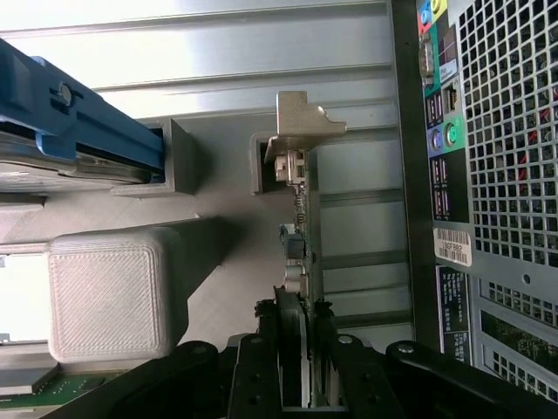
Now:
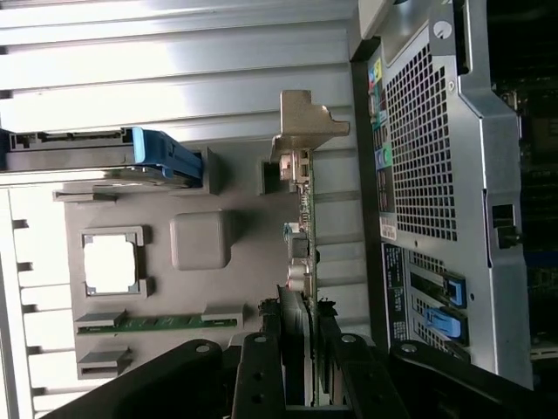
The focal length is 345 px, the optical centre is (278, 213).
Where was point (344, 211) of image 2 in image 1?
[380, 218]
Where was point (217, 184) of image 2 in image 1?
[191, 178]
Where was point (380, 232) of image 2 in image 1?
[435, 250]
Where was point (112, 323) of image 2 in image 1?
[29, 390]
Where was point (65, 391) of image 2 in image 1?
out of view
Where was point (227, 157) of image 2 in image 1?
[208, 140]
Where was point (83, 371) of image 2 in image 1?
out of view
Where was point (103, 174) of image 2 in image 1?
out of view
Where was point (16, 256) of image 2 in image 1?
out of view
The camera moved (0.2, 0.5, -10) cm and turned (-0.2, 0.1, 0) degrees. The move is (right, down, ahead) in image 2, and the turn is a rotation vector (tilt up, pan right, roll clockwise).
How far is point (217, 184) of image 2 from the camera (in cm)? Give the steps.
Same point in image 1: (191, 178)
Lens distortion: small
Corrected for the turn = (191, 178) rotated by (0.2, -0.1, 0) degrees = (190, 177)
Shift in x = 190 - 217 = -27 px
Pixels from centre = 190 - 278 = -88 px
Depth = (focal length * move right - pixels from centre * move ahead) / shift = (345 * 0.2 - (-88) * (-10)) / (-27) = (69 - 880) / (-27) = -811 / (-27) = 30.0 cm
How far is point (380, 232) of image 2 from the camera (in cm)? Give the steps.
Same point in image 1: (435, 250)
Lens distortion: small
Corrected for the turn = (435, 250) rotated by (0.2, -0.1, 0) degrees = (434, 249)
Shift in x = 434 - 380 = 54 px
Pixels from centre = 434 - 278 = 156 px
Depth = (focal length * move right - pixels from centre * move ahead) / shift = (345 * 0.2 - 156 * (-10)) / 54 = (69 - (-1560)) / 54 = 1629 / 54 = 30.2 cm
